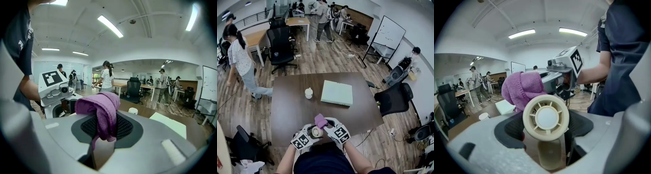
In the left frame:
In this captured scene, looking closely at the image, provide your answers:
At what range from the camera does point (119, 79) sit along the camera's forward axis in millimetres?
3125

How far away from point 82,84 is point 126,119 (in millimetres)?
4973

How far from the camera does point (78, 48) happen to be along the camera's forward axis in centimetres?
323.9

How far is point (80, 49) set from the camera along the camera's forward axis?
343.2cm

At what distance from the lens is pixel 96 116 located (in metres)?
0.081

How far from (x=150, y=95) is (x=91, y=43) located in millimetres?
5687

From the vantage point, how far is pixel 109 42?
10.185 ft

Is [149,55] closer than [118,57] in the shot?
Yes

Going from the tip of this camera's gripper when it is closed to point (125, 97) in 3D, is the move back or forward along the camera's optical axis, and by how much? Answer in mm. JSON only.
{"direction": "forward", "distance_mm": 1586}

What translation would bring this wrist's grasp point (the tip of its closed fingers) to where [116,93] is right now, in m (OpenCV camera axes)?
(0.539, 0.543, 3.329)

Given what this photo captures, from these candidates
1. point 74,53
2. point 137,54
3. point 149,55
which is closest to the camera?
point 149,55

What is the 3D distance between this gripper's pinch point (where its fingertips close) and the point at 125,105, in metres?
0.599

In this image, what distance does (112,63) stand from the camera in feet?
11.645

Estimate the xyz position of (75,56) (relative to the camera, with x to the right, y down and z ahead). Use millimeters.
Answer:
(-3042, -2524, 3864)

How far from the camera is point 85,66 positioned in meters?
5.015

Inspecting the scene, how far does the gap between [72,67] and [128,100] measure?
16.493 feet

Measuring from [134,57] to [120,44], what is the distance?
1.357 meters

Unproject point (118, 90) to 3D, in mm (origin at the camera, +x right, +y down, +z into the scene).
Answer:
(628, 421, 3333)

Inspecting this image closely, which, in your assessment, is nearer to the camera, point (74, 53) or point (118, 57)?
point (118, 57)

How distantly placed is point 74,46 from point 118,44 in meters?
3.337

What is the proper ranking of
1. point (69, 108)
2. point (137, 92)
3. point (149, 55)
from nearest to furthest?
point (69, 108), point (137, 92), point (149, 55)

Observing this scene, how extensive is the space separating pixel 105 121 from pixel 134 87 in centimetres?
191.7

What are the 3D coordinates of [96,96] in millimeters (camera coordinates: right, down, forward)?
(-22, 22, 93)

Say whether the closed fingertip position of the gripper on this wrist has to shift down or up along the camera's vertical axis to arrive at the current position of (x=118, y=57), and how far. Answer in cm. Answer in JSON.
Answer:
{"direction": "up", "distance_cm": 182.4}

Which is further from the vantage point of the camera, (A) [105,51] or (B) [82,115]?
(A) [105,51]

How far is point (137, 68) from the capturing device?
464.5 cm

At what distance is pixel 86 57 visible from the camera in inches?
182.83
